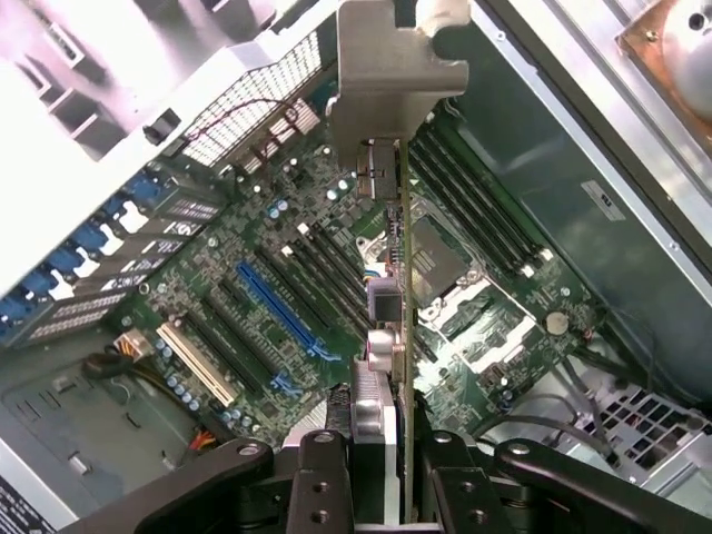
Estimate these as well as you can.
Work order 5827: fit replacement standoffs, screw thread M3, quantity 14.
- I'd like to know which is nearer the camera: the point at 611,134 or the point at 455,68.
= point at 455,68
- Is the motherboard @ 245,278 farther from the camera than the point @ 387,78, or is it the other way around?
= motherboard
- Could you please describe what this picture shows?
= A black gripper holds a thin circuit card with a metal bracket above a green motherboard inside an open computer case.
- How much distance lies between the point at 247,364 and the point @ 387,78, point to point, in cm? Number only.
= 32.0
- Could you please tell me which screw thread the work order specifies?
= The work order specifies an M3 screw thread.
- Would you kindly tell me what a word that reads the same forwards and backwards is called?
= A word that reads the same in both directions is called a palindrome.
- How far off is the point at 119,62 from the motherboard @ 245,278, in cm? Number only.
= 21.6
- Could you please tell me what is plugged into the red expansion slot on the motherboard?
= The long coloured expansion slot is actually blue, not red, and it looks empty.
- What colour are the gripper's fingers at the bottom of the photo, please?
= Black
